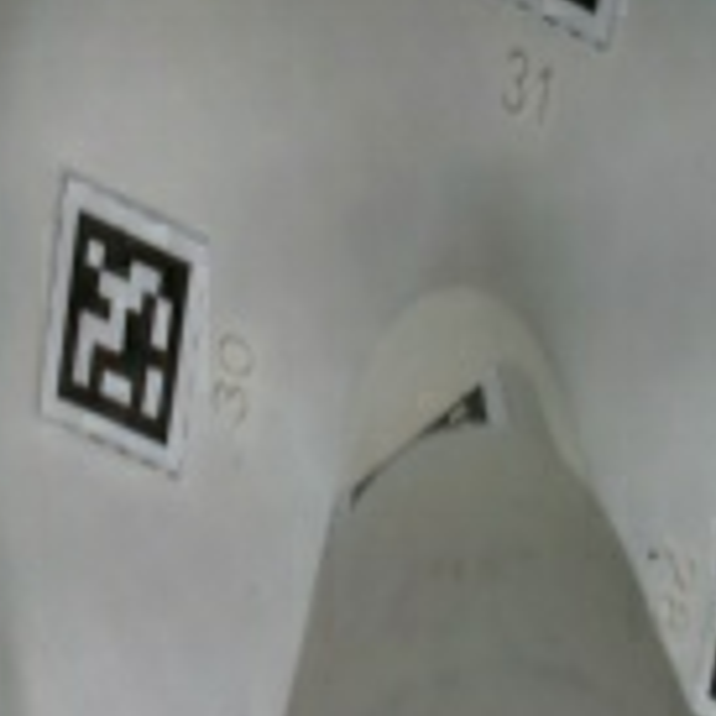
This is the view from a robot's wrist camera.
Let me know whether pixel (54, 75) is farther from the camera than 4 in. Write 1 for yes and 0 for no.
1
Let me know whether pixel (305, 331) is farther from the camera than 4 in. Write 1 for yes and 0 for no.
1
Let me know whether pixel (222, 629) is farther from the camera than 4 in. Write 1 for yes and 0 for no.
1
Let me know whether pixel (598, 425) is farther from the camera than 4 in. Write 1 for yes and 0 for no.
1
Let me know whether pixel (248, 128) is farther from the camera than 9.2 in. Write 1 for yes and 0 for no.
0
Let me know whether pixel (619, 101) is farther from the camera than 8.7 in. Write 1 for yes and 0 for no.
0
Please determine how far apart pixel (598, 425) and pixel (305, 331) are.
2.2 in
